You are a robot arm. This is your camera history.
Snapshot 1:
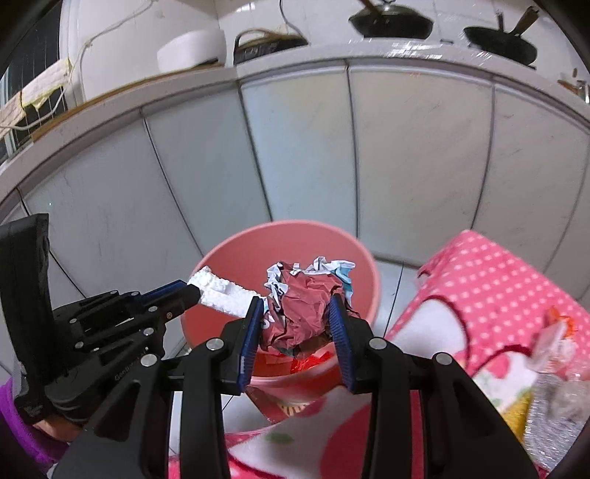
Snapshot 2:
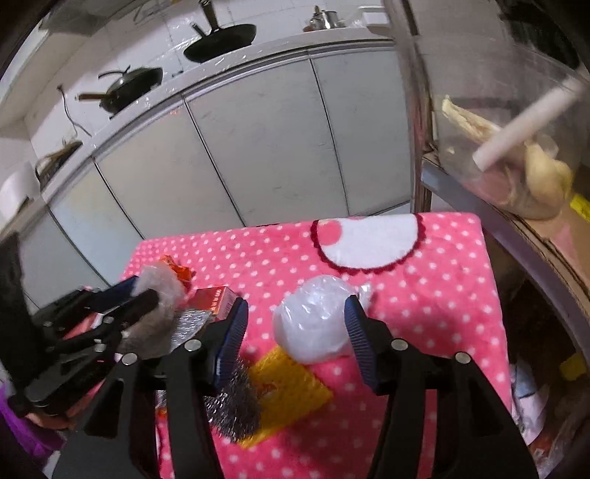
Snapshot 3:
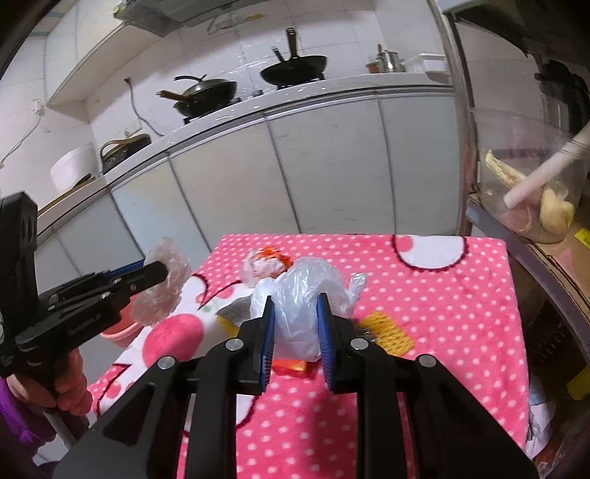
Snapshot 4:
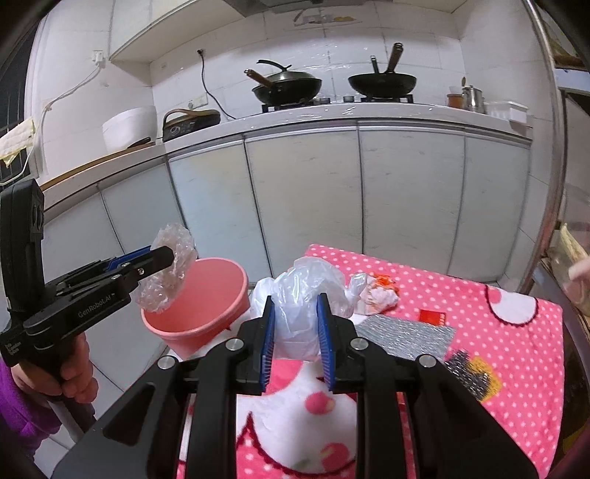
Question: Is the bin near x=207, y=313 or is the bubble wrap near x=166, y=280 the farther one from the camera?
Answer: the bin

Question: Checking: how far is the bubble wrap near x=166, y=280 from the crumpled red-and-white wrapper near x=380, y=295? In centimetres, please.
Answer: about 25 centimetres

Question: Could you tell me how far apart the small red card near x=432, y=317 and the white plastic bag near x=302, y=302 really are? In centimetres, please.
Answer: about 22 centimetres

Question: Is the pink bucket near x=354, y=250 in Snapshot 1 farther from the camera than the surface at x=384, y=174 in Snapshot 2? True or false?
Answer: false

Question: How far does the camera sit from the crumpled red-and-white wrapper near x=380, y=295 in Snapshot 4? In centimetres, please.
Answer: about 28 centimetres

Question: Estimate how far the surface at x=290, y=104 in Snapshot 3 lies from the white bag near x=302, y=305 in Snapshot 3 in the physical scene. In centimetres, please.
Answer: about 72 centimetres

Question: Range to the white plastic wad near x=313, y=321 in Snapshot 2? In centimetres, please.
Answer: about 13 centimetres

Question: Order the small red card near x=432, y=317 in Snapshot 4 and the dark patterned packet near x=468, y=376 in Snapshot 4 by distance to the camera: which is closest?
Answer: the dark patterned packet

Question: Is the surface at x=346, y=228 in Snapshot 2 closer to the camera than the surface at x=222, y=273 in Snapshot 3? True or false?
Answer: true

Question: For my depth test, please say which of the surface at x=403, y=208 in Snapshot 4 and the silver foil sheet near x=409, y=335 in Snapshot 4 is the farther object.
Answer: the surface at x=403, y=208 in Snapshot 4

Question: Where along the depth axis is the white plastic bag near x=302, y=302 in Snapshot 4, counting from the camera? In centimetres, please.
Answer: about 12 centimetres

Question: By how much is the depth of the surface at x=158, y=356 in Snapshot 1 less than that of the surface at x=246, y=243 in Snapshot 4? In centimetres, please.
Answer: 90 centimetres

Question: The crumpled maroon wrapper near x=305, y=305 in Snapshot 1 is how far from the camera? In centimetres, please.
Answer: about 12 centimetres

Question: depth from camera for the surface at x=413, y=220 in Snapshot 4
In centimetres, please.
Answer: about 76 centimetres

